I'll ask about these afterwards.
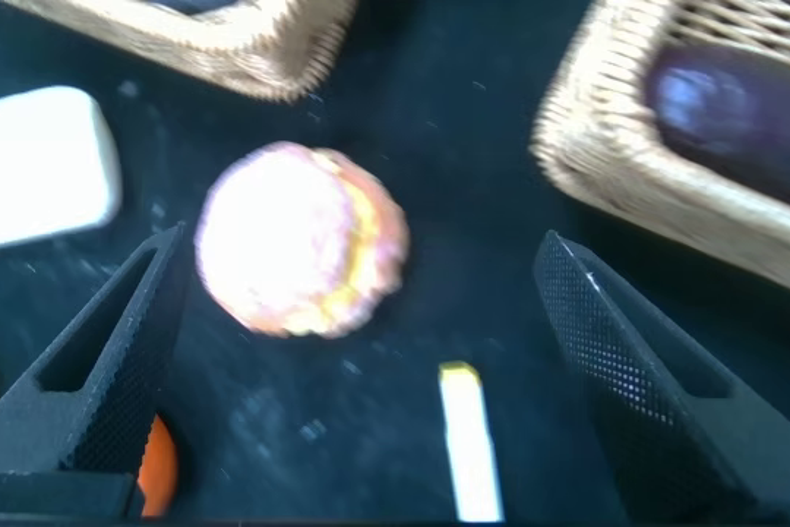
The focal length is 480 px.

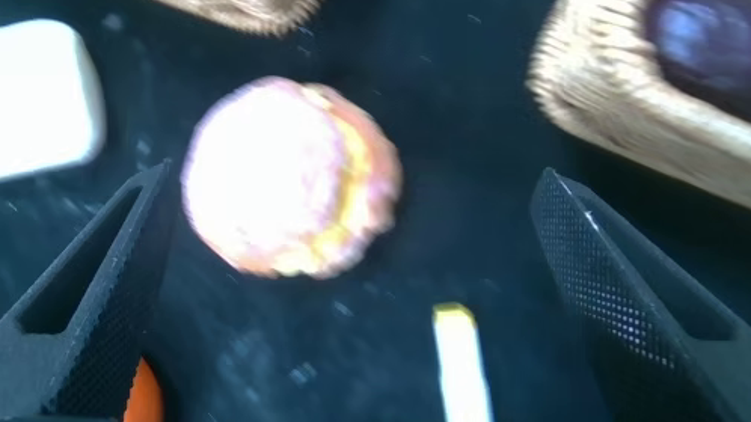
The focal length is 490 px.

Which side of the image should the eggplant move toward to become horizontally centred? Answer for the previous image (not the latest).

left

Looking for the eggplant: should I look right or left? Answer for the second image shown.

right

